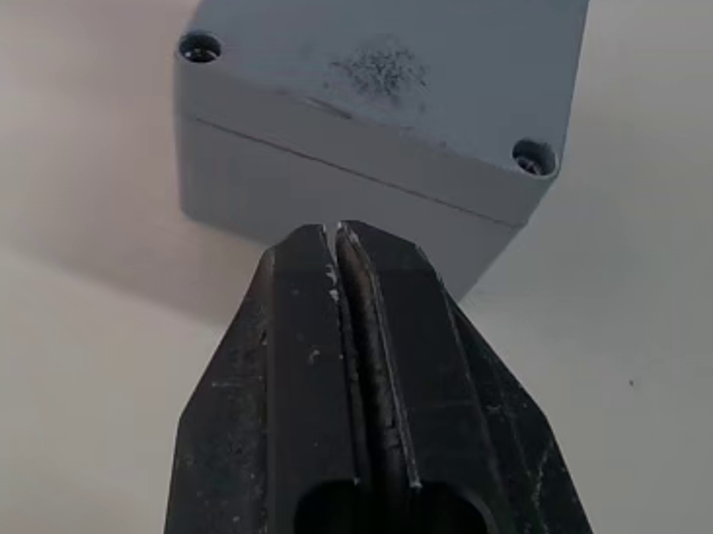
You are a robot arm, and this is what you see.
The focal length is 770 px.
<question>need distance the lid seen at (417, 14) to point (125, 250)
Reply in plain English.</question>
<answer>That's roughly 0.082 m.</answer>
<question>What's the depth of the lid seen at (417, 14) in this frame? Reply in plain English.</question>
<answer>Close to 0.143 m.</answer>
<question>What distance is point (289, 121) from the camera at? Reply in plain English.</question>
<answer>I'd estimate 0.136 m.</answer>
